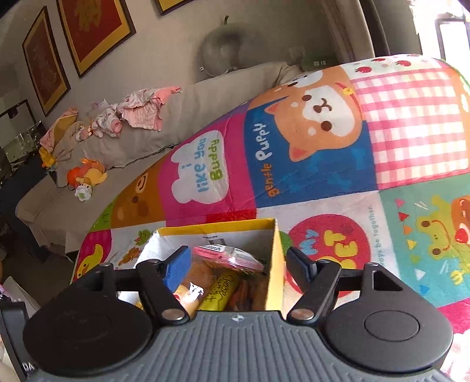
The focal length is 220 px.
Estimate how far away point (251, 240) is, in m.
0.26
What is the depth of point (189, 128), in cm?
104.1
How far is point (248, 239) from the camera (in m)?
0.26
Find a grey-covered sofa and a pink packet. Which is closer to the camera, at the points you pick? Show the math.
Grey-covered sofa: pixel (147, 141), depth ≈ 115.5 cm
Pink packet: pixel (229, 257), depth ≈ 21.4 cm
Compare the depths: 21.4 < 115.5
Answer: pink packet
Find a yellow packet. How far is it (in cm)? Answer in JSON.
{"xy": [220, 291], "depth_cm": 21.5}
